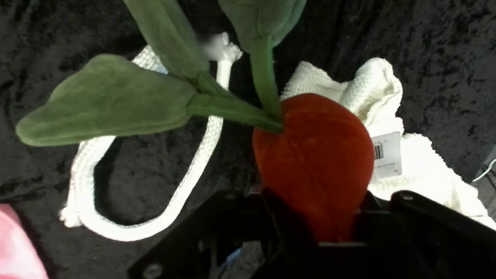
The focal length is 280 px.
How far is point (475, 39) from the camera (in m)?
0.287
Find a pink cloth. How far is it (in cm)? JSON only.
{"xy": [17, 246], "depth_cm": 24.8}
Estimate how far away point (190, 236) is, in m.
0.097
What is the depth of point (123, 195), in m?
0.265
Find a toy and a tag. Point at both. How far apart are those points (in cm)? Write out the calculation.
Toy: at (317, 154), depth: about 12.1 cm
Tag: at (387, 153), depth: about 26.4 cm
Gap in the image plane: about 9.9 cm
Depth gap = 26.4 - 12.1 = 14.3 cm
Straight-line distance = sqrt(gap in the image plane^2 + depth gap^2) = sqrt(9.9^2 + 14.3^2) = 17.4 cm
